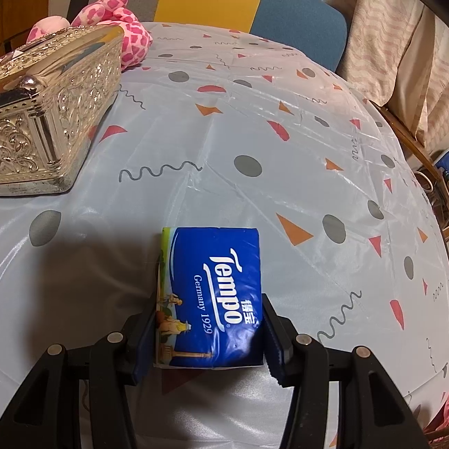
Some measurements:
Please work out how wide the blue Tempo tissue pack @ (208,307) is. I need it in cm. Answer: 5.0cm
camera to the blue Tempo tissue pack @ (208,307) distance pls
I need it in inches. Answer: 3.7in
